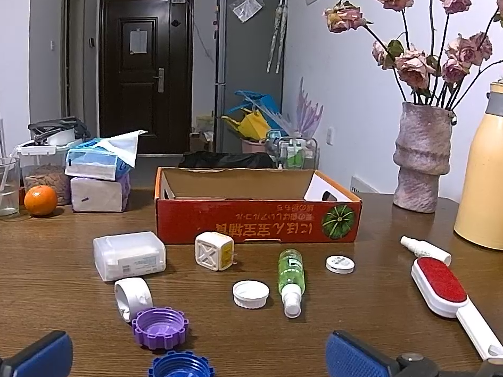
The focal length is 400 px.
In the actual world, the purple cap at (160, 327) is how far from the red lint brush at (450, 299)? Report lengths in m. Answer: About 0.338 m.
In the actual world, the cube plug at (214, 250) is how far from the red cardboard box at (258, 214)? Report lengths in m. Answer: About 0.115 m.
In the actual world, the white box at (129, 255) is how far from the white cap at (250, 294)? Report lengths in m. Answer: About 0.155 m.
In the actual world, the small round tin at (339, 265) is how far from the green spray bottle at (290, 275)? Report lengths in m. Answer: About 0.113 m.
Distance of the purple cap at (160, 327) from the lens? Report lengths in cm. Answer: About 39.0 cm.
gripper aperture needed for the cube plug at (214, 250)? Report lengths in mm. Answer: About 52 mm.
